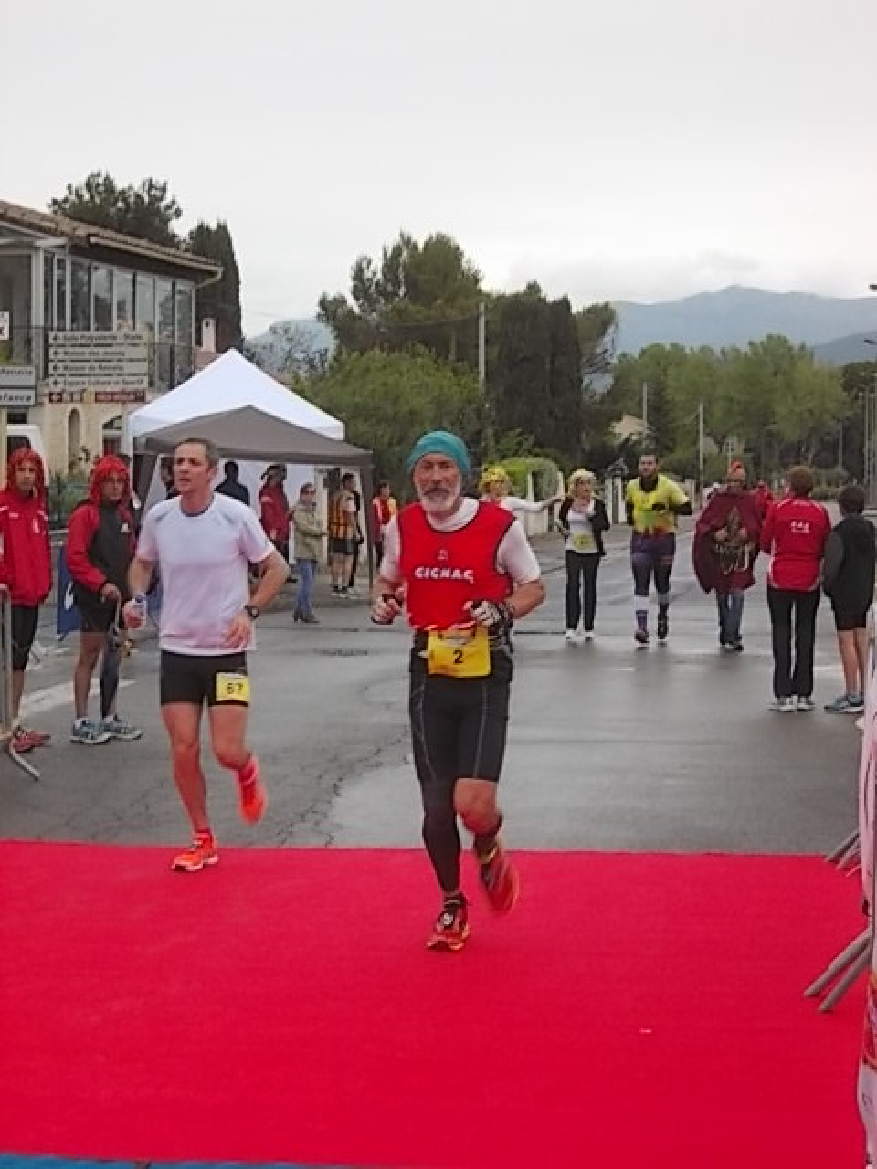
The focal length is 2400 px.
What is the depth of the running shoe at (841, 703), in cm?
1612.0
